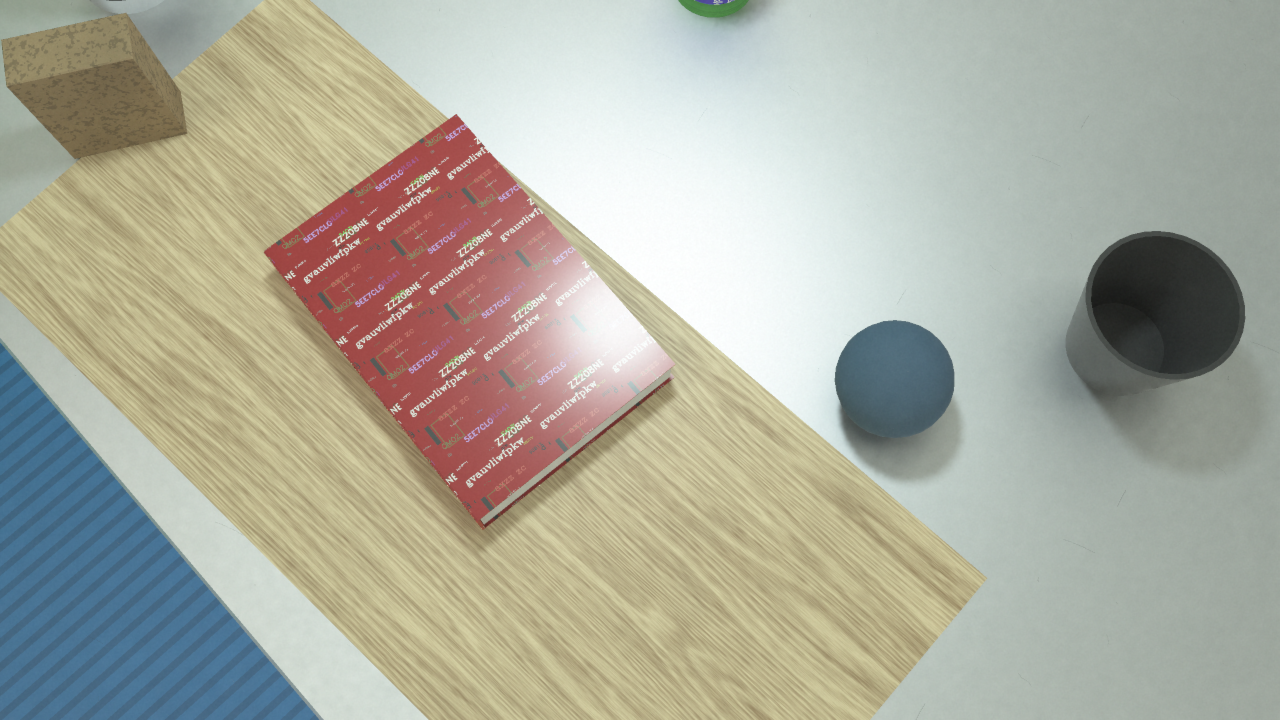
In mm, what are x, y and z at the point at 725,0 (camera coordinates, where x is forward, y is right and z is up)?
(809, 55, 230)

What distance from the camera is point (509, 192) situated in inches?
29.89

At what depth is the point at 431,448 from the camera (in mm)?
711

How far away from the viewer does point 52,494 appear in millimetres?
1523

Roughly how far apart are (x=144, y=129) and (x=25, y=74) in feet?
0.276

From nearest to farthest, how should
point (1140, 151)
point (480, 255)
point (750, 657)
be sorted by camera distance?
point (750, 657) → point (480, 255) → point (1140, 151)

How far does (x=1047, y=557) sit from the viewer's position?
718 mm

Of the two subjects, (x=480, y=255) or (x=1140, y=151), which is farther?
(x=1140, y=151)

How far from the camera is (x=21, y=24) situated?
827mm

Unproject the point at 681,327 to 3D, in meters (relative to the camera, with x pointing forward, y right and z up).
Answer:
(0.761, 0.025, 0.020)

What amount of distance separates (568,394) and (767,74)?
25.6 cm

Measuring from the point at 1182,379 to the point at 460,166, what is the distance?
42.8cm

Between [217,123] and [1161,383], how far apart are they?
58.8cm

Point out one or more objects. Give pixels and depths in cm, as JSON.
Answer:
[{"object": "book", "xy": [471, 318], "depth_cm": 73.5}, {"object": "cup", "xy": [1154, 314], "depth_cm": 75.2}]

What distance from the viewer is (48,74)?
712 mm

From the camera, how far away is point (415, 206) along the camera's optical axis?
2.483ft

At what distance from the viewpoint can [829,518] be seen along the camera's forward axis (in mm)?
725
